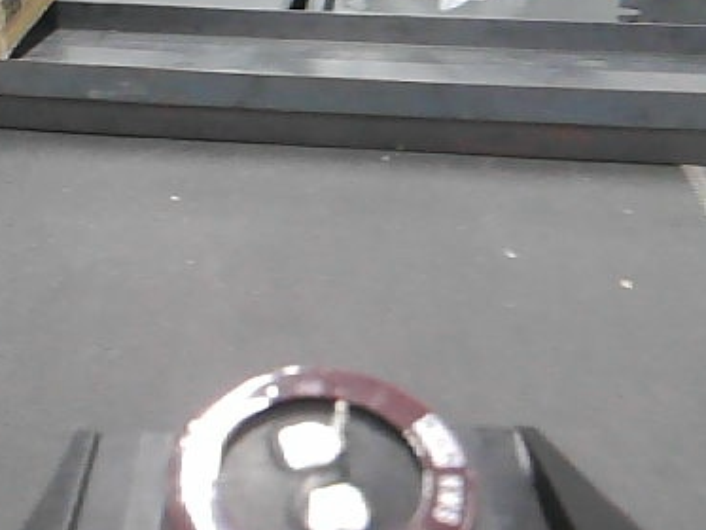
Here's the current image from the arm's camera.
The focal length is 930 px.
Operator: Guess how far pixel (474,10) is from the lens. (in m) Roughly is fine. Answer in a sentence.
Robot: Looking through the camera, pixel (474,10) is about 1.32 m away.
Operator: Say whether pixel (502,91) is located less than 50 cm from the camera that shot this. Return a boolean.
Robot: False
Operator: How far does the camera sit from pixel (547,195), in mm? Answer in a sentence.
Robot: Pixel (547,195) sits 853 mm from the camera.
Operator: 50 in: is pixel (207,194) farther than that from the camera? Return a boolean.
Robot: False
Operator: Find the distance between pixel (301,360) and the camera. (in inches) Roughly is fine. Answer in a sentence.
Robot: In camera coordinates, pixel (301,360) has a depth of 26 in.
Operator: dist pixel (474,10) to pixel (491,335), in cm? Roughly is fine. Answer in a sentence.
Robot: The Euclidean distance from pixel (474,10) to pixel (491,335) measures 76 cm.
